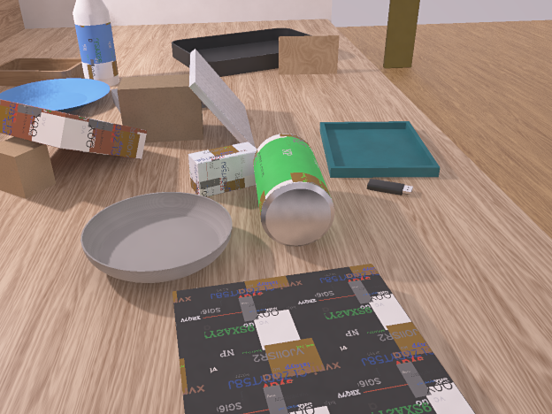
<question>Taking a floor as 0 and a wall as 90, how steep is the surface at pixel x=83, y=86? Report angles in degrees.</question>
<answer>20</answer>
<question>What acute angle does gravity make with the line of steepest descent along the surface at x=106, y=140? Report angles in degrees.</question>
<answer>0</answer>
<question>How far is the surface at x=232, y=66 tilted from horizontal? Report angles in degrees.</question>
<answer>90</answer>
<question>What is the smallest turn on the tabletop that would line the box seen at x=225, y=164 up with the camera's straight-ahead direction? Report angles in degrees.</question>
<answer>62</answer>
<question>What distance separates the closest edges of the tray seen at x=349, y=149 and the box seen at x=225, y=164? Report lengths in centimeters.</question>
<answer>8</answer>
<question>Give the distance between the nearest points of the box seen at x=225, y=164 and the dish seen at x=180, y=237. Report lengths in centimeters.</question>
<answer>4</answer>
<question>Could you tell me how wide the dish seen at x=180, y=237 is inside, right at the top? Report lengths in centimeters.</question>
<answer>13</answer>
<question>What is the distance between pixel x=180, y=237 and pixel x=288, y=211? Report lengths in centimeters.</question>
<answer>11</answer>
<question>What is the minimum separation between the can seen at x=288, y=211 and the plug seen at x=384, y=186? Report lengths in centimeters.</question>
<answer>6</answer>
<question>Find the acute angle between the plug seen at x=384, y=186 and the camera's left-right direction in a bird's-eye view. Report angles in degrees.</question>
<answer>22</answer>
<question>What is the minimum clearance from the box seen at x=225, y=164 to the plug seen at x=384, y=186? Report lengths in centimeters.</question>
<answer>12</answer>
